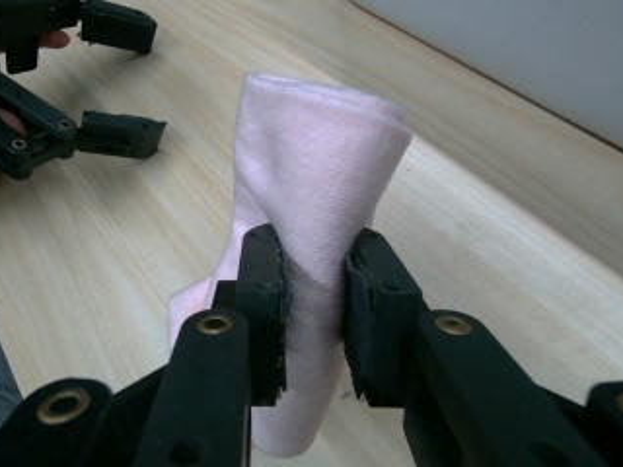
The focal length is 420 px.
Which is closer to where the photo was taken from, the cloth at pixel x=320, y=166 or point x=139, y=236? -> the cloth at pixel x=320, y=166
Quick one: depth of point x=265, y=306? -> about 0.073 m
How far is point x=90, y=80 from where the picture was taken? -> about 0.258 m
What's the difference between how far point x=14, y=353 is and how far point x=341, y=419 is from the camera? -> about 0.033 m
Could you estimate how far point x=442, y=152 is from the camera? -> about 0.192 m
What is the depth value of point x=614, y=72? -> about 0.149 m
